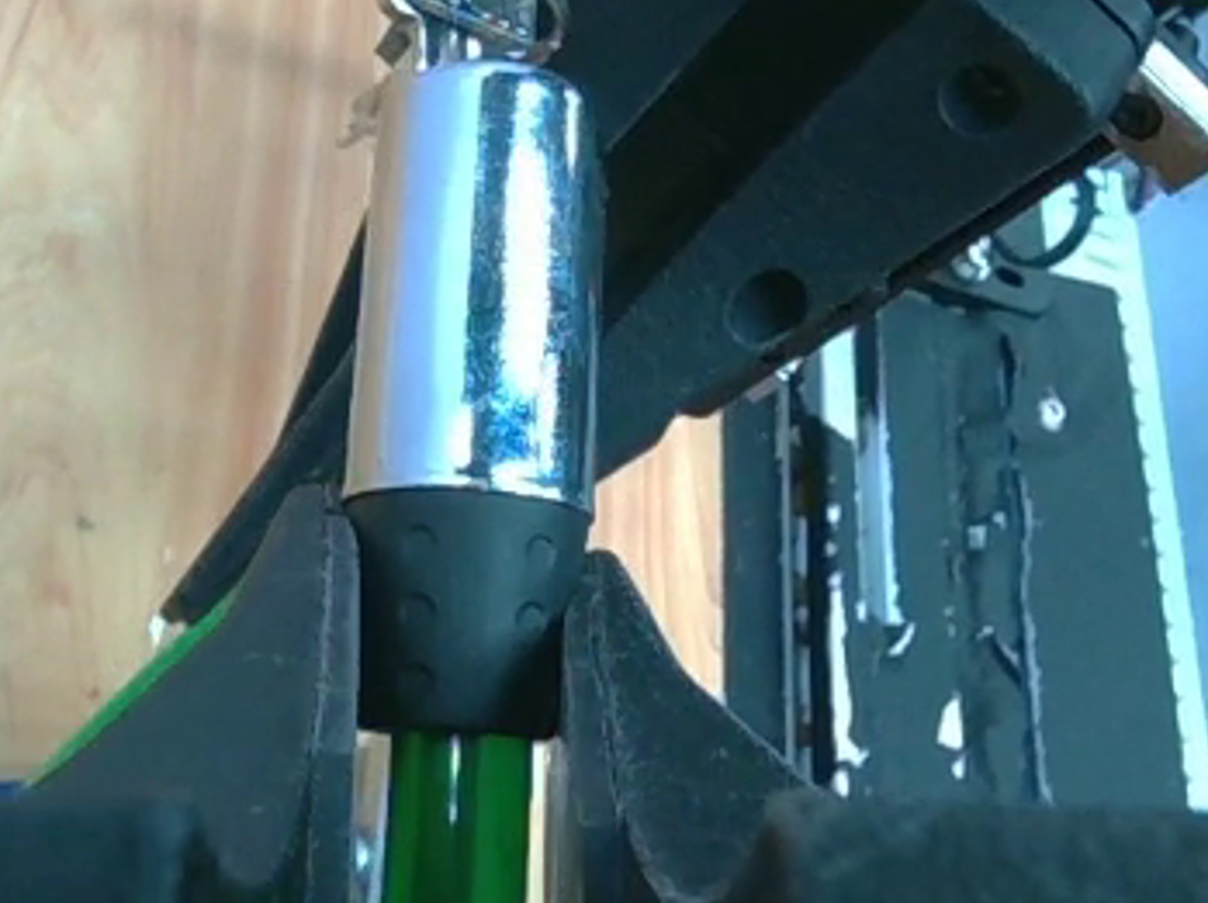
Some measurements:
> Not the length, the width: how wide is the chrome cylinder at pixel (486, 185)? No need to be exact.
2 cm
